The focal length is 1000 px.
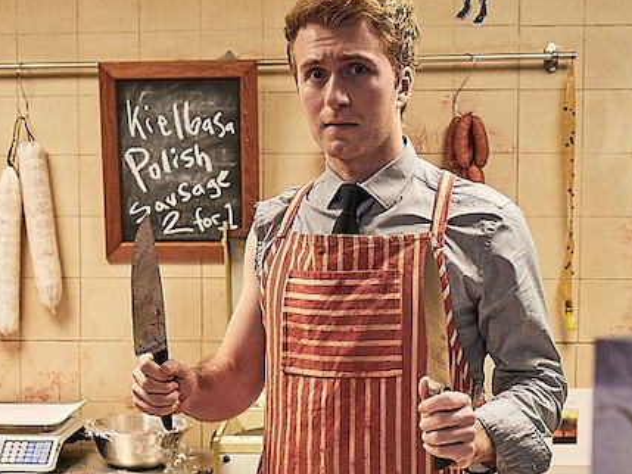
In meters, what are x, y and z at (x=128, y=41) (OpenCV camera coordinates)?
(-0.59, -0.61, 3.16)

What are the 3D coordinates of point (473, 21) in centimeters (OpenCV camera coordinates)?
(48, -66, 312)

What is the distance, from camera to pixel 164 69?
310 centimetres

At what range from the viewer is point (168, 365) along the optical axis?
1560 millimetres

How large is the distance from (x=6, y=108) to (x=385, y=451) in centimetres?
200

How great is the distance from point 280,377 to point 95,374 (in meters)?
1.59

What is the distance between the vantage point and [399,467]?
169 centimetres

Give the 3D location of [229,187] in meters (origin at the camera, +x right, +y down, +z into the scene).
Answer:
(-0.27, -0.15, 3.12)

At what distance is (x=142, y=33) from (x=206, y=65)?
0.83ft

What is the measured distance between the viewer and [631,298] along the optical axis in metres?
3.14

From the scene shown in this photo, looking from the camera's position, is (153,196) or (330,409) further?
(153,196)

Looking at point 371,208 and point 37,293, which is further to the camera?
point 37,293

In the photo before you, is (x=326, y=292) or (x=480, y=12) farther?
(x=480, y=12)

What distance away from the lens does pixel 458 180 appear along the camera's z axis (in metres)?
1.81

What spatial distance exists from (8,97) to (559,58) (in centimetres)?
173

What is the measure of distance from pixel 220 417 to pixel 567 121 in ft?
5.61

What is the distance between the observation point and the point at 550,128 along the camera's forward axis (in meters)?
3.12

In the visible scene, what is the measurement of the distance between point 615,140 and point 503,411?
183 cm

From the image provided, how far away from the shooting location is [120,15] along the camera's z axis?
10.4 feet

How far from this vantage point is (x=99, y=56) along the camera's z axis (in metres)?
3.16

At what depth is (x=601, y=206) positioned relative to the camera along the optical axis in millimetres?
3128
